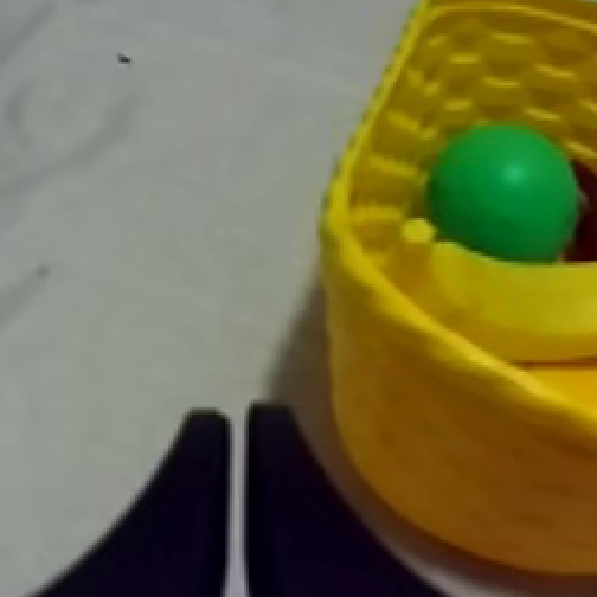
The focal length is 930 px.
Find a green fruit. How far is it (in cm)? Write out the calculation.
Pixel: (501, 188)
Opposite edges: (427, 193), (579, 193)
Apparent size = 579 − 427 = 152 px
Actual size ≈ 6.4 cm
Distance = focal length × actual size / apparent size = 930 × 6.4 / 152 = 39.2 cm
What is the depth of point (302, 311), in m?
0.363
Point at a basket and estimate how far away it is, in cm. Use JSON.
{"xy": [567, 486], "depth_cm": 24.0}
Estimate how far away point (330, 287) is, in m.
0.262
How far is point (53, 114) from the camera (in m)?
0.425
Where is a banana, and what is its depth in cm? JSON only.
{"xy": [576, 309], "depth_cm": 34.7}
